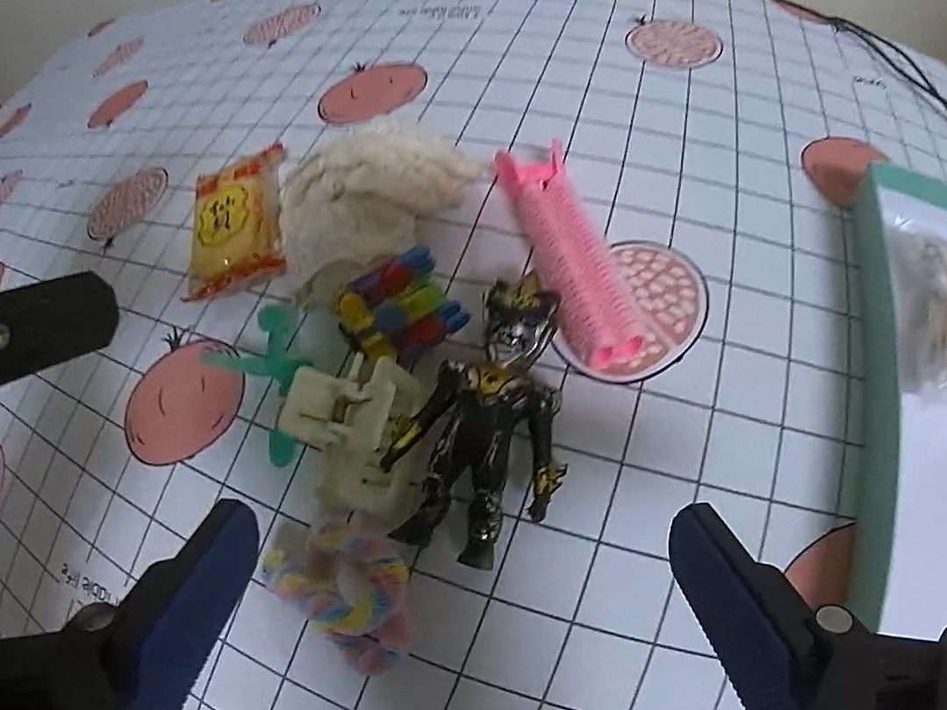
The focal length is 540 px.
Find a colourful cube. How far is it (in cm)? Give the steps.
Location: (402, 304)
Opposite edges: (349, 342), (439, 284)
Apparent span = √((439 - 349)² + (342 - 284)²) = 107 px
Actual span ≈ 3.7 cm
Distance = focal length × actual span / apparent span = 540 × 3.7 / 107 = 18.7 cm
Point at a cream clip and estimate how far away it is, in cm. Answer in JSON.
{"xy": [349, 427], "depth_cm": 15.3}
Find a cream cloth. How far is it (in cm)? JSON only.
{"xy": [362, 199], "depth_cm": 20.1}
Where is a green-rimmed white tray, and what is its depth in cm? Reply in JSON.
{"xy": [880, 401], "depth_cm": 14.8}
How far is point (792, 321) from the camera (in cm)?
18.6
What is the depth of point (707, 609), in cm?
8.5
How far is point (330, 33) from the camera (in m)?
0.347
